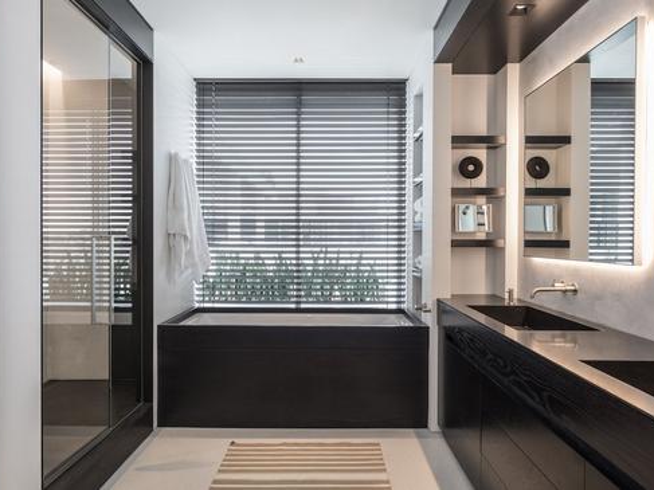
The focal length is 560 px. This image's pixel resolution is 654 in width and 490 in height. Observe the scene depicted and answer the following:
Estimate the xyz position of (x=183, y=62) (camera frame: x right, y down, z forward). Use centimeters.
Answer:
(-103, -130, 395)

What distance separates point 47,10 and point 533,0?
6.97 ft

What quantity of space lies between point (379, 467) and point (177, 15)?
276cm

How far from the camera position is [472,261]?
12.3 feet

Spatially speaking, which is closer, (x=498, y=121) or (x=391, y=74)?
(x=498, y=121)

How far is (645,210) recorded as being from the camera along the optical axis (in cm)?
219

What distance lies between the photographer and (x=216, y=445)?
11.1ft

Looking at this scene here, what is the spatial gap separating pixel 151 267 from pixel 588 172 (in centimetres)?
242

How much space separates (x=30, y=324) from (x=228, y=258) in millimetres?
2371

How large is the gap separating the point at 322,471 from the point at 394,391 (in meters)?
0.81

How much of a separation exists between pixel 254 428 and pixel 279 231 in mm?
1529

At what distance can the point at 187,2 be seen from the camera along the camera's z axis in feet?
9.71

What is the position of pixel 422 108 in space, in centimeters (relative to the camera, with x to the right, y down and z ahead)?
(67, -96, 394)

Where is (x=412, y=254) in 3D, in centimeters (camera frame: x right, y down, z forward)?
(64, 7, 417)

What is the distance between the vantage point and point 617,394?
1371 millimetres

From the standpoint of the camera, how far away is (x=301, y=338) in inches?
141

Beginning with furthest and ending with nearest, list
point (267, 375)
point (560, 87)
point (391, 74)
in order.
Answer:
point (391, 74) → point (267, 375) → point (560, 87)

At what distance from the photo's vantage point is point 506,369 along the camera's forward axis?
2.19 metres

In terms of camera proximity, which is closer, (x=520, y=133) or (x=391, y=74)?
(x=520, y=133)

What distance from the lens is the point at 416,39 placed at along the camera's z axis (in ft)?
11.6

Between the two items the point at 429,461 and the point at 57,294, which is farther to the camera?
the point at 429,461

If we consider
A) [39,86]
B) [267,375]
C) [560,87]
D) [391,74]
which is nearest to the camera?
[39,86]

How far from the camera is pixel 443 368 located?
3401 millimetres
